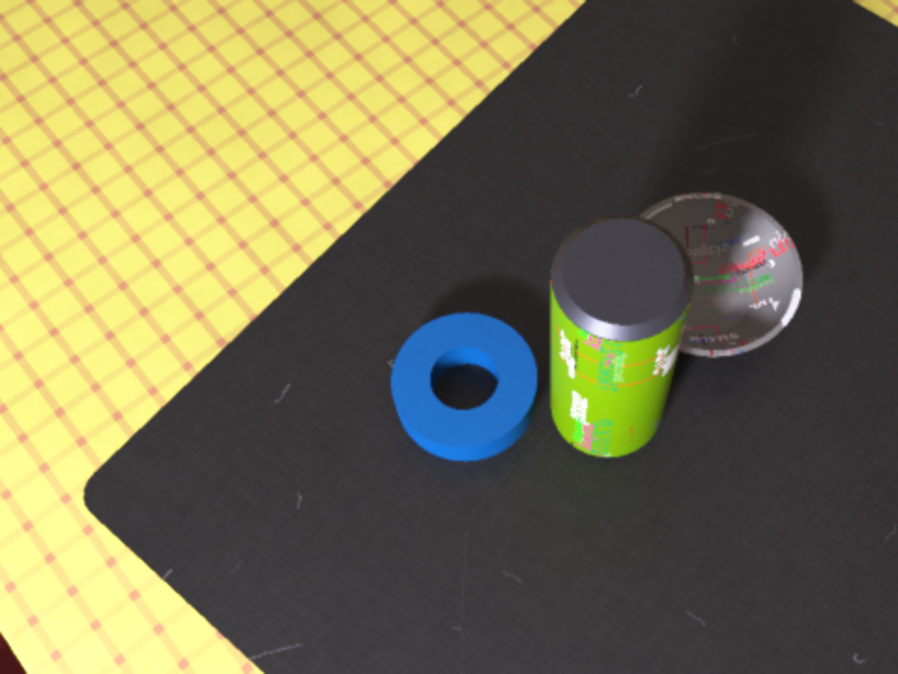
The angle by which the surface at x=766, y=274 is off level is 44°.
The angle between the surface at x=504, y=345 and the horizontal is 0°.
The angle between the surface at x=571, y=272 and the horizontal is 3°.
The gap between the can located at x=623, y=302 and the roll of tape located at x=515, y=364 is 7 mm.
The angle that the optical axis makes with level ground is 64°.
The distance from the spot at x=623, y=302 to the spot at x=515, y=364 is 126 mm.
